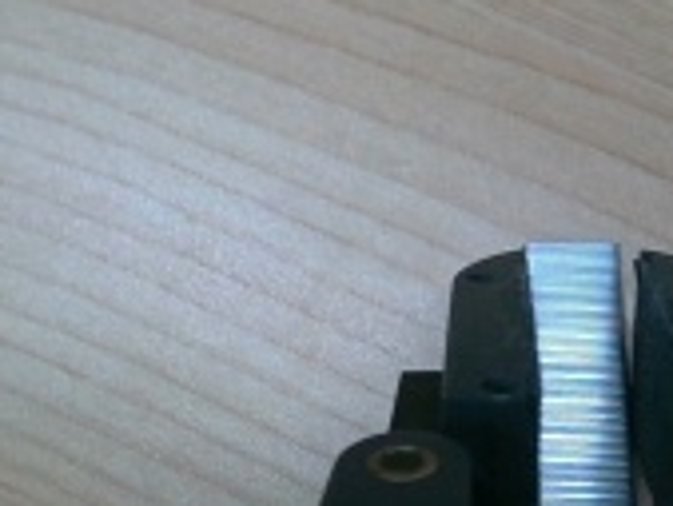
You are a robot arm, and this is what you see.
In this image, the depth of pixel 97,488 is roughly 0.118 m.
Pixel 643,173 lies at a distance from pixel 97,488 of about 0.085 m.
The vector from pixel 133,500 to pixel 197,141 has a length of 0.051 m.
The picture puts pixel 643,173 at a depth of 0.120 m.
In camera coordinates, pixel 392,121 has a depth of 0.130 m.
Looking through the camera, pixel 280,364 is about 0.120 m away.
